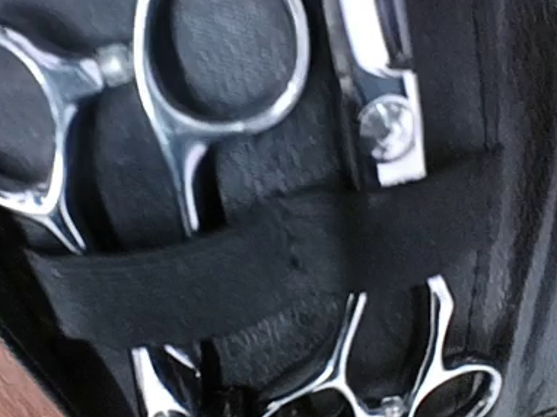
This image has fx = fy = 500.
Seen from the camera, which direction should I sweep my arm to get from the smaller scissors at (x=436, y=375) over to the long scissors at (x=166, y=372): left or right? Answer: left
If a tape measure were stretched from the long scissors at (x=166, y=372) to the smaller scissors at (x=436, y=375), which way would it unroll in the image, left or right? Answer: right
